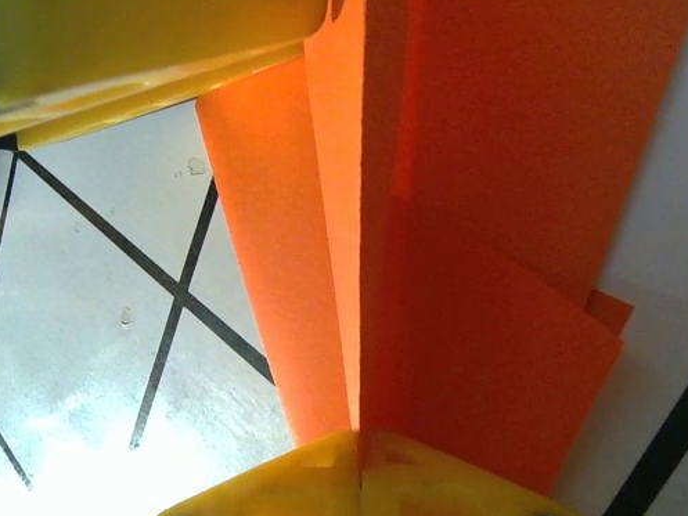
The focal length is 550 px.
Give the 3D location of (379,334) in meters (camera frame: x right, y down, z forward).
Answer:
(0.006, 0.014, 0.097)

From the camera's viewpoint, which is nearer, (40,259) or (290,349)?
(290,349)

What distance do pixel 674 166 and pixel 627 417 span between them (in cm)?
3.5

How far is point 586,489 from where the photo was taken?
8.0 centimetres

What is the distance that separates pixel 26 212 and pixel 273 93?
11.7cm

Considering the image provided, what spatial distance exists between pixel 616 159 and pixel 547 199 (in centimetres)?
1.1

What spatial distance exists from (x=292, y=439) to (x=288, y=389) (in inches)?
0.42

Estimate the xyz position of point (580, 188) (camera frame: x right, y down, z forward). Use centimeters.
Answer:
(3.5, -1.0, 8.0)

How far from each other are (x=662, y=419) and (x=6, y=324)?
0.20 metres

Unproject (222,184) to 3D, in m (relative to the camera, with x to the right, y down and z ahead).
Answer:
(-0.027, -0.016, 0.122)

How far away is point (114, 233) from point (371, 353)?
0.09 meters

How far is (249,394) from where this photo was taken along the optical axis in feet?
0.40

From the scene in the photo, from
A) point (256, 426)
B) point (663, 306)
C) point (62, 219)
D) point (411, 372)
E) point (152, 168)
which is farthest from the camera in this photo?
point (62, 219)

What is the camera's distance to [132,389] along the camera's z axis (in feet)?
0.48

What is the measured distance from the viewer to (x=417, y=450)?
8.1 cm

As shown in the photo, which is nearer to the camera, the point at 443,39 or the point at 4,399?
the point at 443,39

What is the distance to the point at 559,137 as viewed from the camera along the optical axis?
8.1 cm

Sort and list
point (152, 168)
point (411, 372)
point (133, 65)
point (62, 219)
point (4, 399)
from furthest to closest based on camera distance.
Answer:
point (4, 399) > point (62, 219) > point (152, 168) > point (411, 372) > point (133, 65)

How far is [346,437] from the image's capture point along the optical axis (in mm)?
85

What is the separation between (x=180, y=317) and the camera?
0.441 ft

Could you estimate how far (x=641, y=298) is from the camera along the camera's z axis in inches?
2.95

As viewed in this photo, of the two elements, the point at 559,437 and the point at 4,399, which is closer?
the point at 559,437

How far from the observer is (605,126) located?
0.08 m
